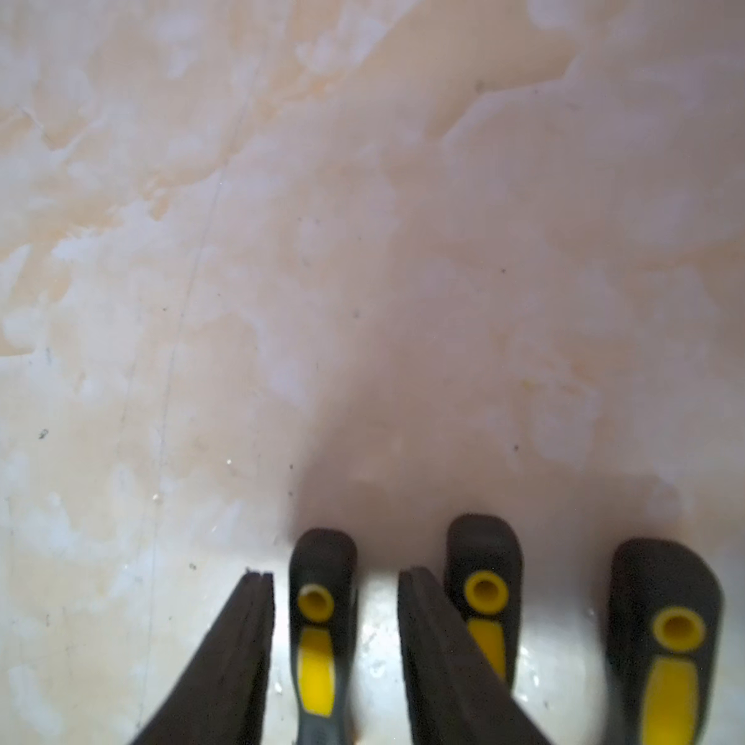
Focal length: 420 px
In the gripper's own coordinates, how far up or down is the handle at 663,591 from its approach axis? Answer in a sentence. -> On the wrist cam picture, the handle at 663,591 is away from where the fingers aim, vertically, by 19 millimeters up.
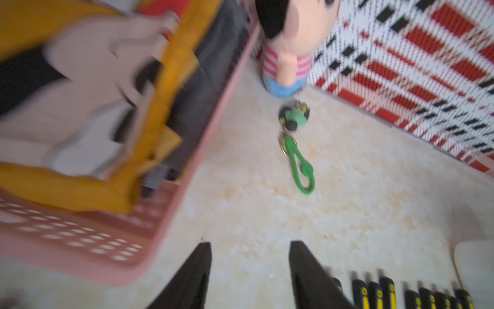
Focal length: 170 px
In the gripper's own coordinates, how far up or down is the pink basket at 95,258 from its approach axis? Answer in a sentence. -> On the wrist cam picture, the pink basket is away from where the fingers aim, vertically, by 21 millimeters down.
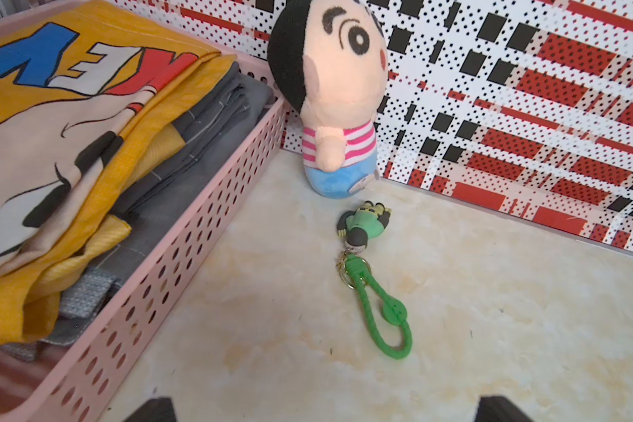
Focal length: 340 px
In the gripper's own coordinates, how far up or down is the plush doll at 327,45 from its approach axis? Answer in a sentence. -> On the wrist cam picture, the plush doll at 327,45 is away from where the fingers aim, vertically, by 83 millimeters up.
